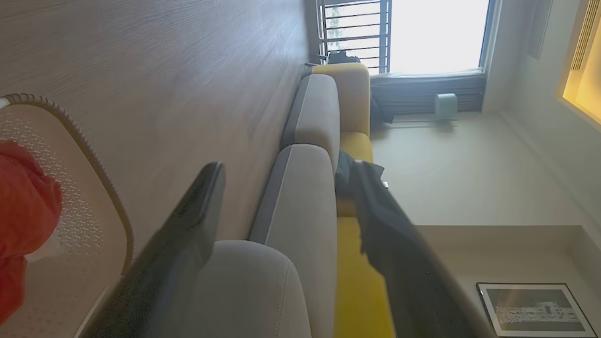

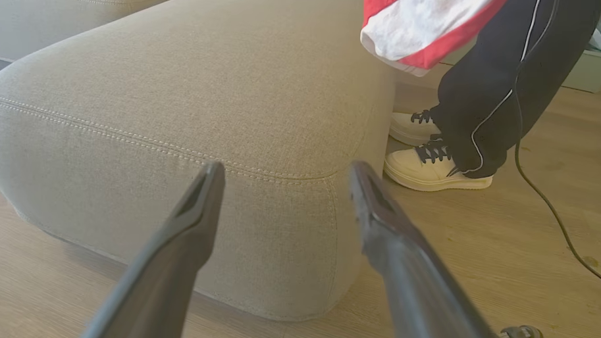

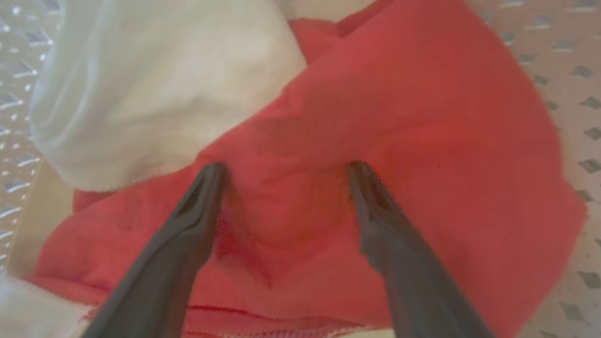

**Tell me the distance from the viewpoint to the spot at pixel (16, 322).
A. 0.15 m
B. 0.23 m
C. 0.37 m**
A.

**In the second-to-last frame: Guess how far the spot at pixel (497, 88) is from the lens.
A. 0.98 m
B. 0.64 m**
B.

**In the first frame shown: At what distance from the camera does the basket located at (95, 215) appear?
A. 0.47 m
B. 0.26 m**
A.

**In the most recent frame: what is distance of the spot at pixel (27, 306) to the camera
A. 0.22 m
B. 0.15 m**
B.

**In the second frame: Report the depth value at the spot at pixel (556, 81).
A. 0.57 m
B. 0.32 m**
A.

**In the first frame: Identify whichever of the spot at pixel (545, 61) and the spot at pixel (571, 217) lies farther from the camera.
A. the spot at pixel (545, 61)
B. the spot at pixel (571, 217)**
A.

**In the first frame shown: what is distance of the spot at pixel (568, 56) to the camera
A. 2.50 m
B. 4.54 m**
A.

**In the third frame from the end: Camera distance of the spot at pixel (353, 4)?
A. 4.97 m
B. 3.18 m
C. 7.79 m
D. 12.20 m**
B.

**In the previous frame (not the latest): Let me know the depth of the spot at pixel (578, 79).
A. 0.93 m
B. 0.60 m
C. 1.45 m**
C.

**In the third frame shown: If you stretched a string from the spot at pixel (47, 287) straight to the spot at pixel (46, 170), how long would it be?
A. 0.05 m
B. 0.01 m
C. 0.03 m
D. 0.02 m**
A.

